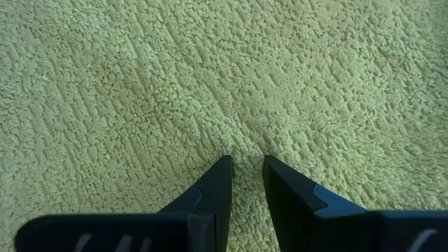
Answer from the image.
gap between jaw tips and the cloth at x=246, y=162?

0.005 meters.

